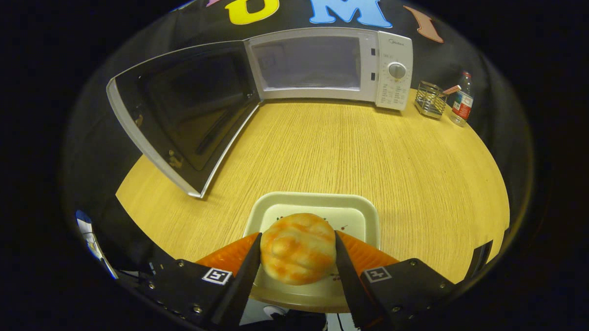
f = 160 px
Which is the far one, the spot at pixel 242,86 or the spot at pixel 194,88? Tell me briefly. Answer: The spot at pixel 242,86 is deeper.
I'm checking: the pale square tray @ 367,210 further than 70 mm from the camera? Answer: yes
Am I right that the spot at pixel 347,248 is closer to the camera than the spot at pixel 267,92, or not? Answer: yes
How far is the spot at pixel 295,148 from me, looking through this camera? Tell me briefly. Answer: It's 264 mm away.
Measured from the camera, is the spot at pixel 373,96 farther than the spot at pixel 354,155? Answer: yes
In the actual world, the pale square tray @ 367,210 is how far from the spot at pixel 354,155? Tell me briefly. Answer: Estimated: 106 mm.
